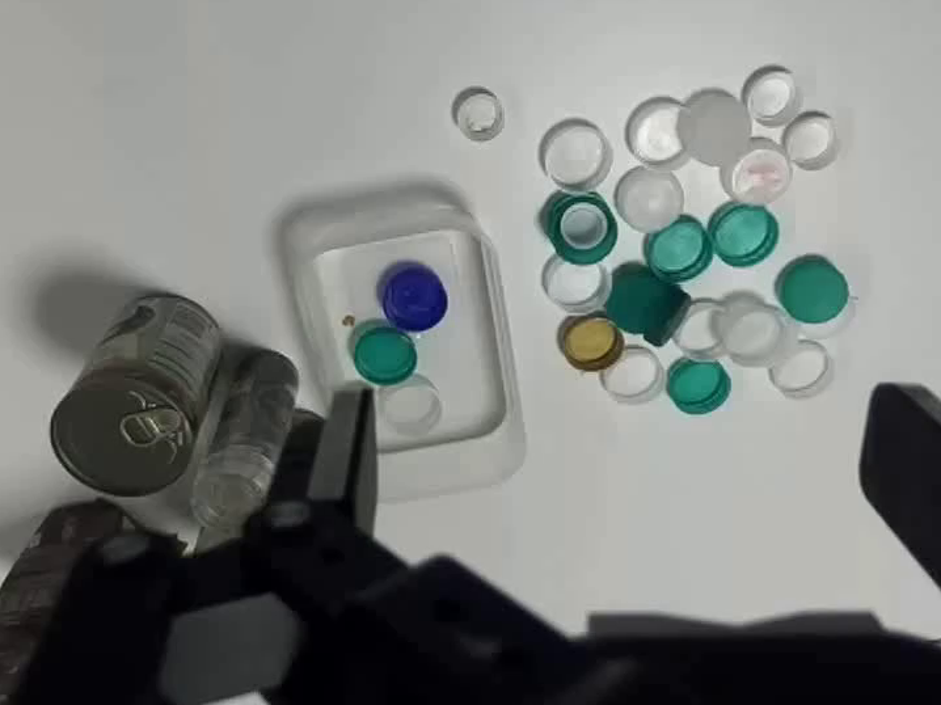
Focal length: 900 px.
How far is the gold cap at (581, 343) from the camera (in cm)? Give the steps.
Physical span ≈ 4.4 cm
Edges: (557, 343), (624, 343)
Span in the image = 624 - 557 = 67 px
Distance from the camera = focal length × physical span / span in the image = 900 × 4.4 / 67 = 59.1 cm
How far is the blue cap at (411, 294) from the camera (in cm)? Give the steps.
Physical span ≈ 4.6 cm
Edges: (396, 264), (429, 329)
Span in the image = √((429 - 396)² + (329 - 264)²) = 73 px
Distance from the camera = focal length × physical span / span in the image = 900 × 4.6 / 73 = 56.7 cm
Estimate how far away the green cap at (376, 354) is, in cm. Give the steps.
Physical span ≈ 4.2 cm
Edges: (351, 354), (417, 354)
Span in the image = 417 - 351 = 66 px
Distance from the camera = focal length × physical span / span in the image = 900 × 4.2 / 66 = 57.3 cm
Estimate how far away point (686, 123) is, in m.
0.52
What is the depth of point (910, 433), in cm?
14.5
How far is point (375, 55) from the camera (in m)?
0.50
